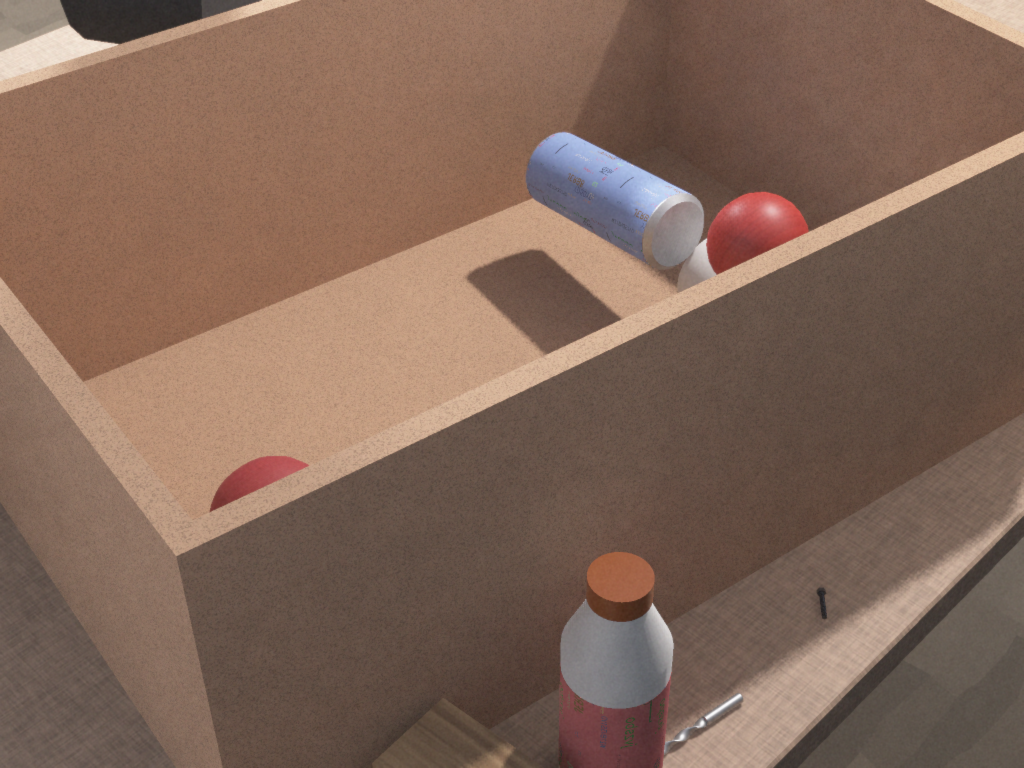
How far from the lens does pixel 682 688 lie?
80.8 cm

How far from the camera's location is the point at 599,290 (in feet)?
3.52

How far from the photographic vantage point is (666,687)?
0.70 metres

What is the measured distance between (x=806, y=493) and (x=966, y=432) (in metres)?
0.14

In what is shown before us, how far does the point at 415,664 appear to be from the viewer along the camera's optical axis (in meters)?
0.72

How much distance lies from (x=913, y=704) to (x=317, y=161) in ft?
3.63

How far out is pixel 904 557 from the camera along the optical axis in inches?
34.60

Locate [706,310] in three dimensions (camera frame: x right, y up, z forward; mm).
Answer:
(91, 34, 706)

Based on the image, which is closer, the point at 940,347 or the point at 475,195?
the point at 940,347

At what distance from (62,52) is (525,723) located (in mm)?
846

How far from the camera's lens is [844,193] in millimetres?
1068

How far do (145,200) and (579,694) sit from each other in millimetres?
452

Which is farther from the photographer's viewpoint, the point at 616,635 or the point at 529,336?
the point at 529,336

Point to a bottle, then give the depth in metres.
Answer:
[615, 670], 0.677 metres

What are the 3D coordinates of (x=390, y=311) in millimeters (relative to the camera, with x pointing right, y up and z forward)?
(-85, 51, 1058)

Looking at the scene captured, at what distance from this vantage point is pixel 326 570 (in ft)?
2.10

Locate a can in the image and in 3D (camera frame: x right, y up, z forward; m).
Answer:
[615,200], at (0.068, 0.120, 0.990)

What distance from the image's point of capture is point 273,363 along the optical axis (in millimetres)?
1015

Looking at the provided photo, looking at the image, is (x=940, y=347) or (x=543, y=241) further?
(x=543, y=241)
